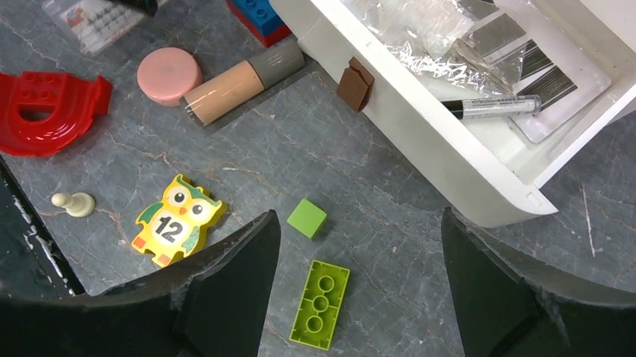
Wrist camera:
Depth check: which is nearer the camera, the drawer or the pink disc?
The drawer
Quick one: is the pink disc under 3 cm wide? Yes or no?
No
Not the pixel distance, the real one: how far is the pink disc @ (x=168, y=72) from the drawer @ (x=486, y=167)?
29.8 cm
